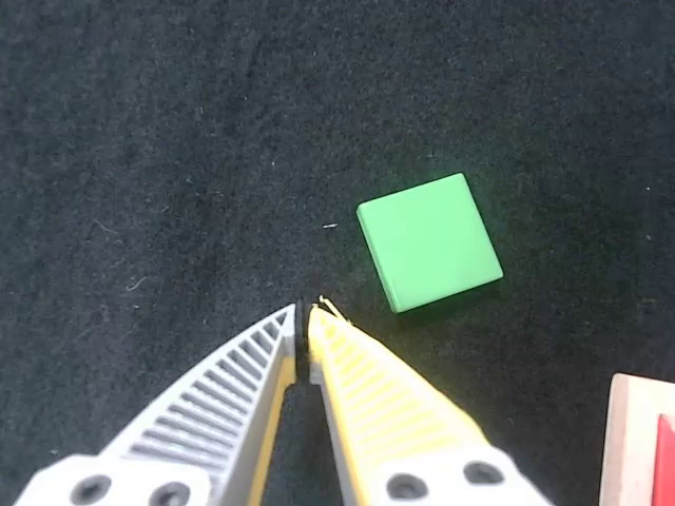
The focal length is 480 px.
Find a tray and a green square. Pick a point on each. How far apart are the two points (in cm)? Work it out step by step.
Tray: at (633, 444), depth ≈ 14.1 cm
Green square: at (429, 242), depth ≈ 14.5 cm
Difference across the image ≈ 8.4 cm
Depth difference = 14.5 − 14.1 = 0.4 cm
Distance = √(difference across the image² + depth difference²) = √(8.4² + 0.4²) = 8.4 cm
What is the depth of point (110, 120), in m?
0.155
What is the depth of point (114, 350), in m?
0.143
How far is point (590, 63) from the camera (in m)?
0.167
